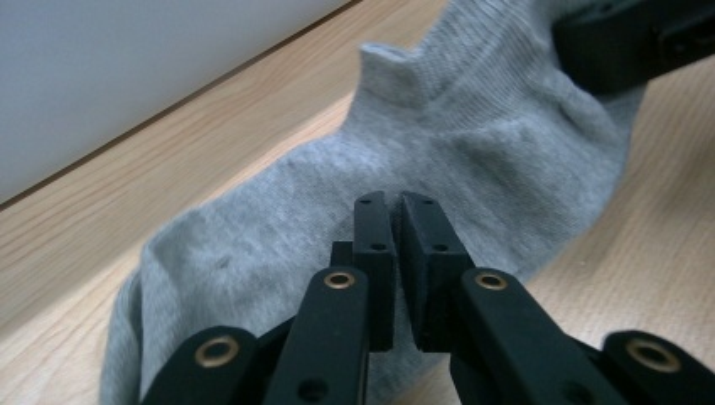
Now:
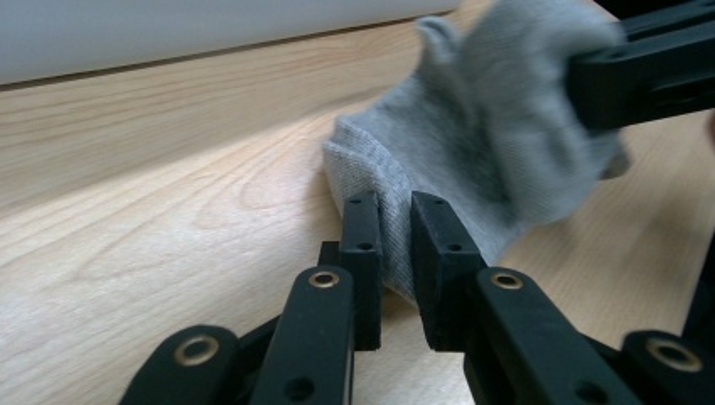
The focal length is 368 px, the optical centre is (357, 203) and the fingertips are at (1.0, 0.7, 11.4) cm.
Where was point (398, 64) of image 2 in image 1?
[313, 86]
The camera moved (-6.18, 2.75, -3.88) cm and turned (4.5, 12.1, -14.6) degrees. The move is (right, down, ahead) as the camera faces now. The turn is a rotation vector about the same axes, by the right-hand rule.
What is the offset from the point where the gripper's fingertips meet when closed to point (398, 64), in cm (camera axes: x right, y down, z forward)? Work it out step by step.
Same point in image 1: (313, 86)
Lens distortion: small
With the camera's turn undone = (313, 86) rotated by (-4.5, -12.1, 14.6) degrees = (262, 96)
Shift in x = 262 - 398 = -136 px
Pixels from centre = 262 - 357 = -95 px
Depth = (focal length * move right - pixels from centre * move ahead) / shift = (368 * (-6.18) - (-95) * (-3.88)) / (-136) = (-2274.24 - 368.6) / (-136) = -2642.84 / (-136) = 19.4 cm
Right of the camera = (x - centre x) * depth / focal length = (398 - 357) * 19.4 / 368 = 2.2 cm
Down from the camera = (y - centre y) * depth / focal length = (64 - 203) * 19.4 / 368 = -7.3 cm
Offset = (right, down, depth) - fingertips = (2.2, -7.3, 19.4) - (1.0, 0.7, 11.4) = (1.2, -8.0, 8.0) cm
Would closing now pinch that exact spot? no
